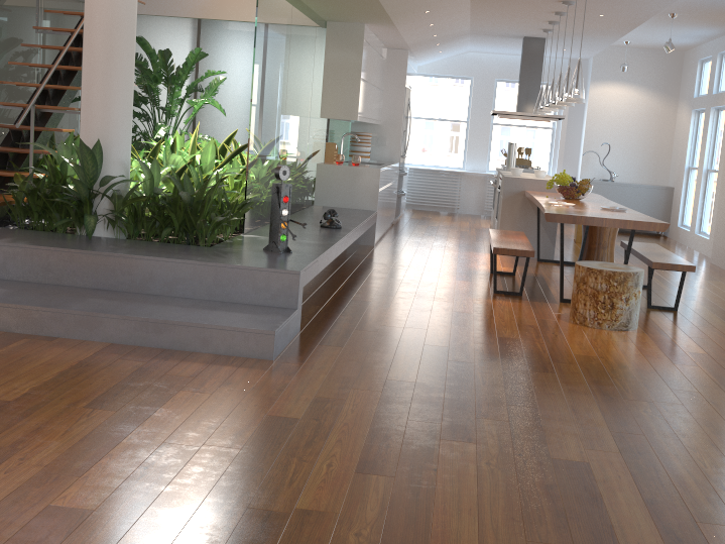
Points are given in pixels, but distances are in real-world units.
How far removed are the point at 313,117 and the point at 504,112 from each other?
3196 mm

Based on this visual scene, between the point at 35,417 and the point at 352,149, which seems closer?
the point at 35,417

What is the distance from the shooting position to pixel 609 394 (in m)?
4.42

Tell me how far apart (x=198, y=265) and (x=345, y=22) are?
474 cm

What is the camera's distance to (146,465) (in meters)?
3.07

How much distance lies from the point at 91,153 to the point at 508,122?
9.58 m

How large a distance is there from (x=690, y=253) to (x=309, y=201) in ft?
16.4

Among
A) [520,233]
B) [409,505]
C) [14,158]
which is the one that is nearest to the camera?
[409,505]

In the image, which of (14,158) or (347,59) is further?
(347,59)

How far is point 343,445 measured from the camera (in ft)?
11.2

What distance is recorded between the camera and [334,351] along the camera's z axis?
4.83 metres

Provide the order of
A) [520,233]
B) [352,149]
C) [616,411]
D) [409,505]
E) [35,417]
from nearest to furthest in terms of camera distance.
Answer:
[409,505] → [35,417] → [616,411] → [520,233] → [352,149]

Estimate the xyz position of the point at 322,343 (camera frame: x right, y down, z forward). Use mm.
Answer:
(-224, 397, 4983)

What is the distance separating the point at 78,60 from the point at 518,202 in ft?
15.0

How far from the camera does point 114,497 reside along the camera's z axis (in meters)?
2.80

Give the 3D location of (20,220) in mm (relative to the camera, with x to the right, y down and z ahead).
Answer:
(-2472, -373, 6475)

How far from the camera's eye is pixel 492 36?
11.6 meters

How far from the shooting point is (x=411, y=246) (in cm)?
958

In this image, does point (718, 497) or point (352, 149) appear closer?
point (718, 497)

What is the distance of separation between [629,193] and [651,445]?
989 centimetres

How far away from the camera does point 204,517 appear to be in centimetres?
271

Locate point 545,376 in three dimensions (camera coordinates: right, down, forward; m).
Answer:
(0.95, 0.54, 4.65)

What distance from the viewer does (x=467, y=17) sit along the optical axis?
984 cm
